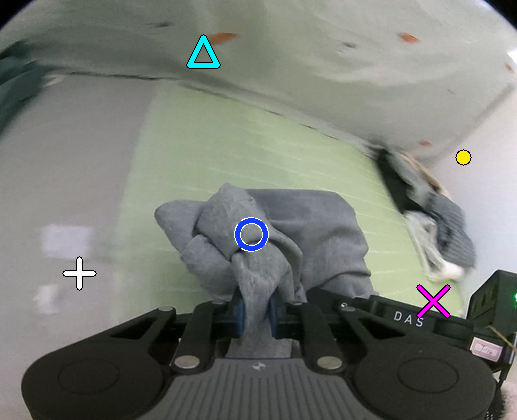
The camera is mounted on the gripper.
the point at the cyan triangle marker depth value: 37.9 cm.
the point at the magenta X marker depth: 52.6 cm.
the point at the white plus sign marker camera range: 19.0 cm.
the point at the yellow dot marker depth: 68.8 cm.
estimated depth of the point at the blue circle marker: 13.2 cm.
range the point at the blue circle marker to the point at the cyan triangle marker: 45.6 cm.
